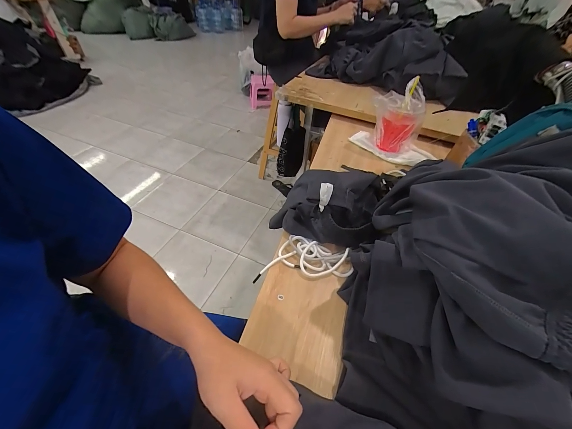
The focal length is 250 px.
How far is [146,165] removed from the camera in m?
1.87

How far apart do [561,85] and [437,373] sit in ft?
1.70

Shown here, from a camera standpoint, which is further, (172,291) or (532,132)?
(532,132)

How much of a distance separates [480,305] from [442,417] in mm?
180

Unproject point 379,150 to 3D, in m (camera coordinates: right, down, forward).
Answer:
(0.299, -0.206, 0.786)

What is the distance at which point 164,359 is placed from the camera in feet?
1.24

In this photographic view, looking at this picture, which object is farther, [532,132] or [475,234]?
[532,132]

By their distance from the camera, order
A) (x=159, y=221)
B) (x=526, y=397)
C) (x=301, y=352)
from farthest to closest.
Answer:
1. (x=159, y=221)
2. (x=301, y=352)
3. (x=526, y=397)

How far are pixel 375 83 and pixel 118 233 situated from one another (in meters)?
1.13

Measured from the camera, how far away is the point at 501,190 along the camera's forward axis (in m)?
0.28

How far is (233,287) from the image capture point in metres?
1.24

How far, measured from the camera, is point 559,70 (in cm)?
41.8

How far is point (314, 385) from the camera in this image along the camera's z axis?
0.35m

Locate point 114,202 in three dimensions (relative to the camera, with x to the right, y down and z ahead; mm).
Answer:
(-221, -16, 317)

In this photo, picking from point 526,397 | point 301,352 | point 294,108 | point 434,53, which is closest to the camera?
point 526,397

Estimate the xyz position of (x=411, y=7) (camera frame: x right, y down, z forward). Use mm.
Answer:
(1056, -1741, 2066)

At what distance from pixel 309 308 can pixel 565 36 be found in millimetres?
2245

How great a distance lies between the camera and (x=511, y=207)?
266 mm

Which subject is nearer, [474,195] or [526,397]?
[526,397]

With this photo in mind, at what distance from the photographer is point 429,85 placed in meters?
0.92

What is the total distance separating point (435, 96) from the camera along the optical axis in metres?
0.96

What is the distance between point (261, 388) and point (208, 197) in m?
1.53

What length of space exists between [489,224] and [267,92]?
9.115 ft
